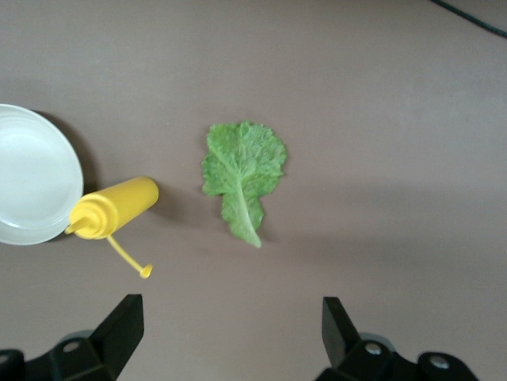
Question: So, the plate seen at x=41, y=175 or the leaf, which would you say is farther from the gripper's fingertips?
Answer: plate

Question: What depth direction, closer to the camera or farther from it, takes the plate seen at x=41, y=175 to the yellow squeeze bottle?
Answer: closer

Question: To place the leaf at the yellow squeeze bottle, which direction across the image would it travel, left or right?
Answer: left

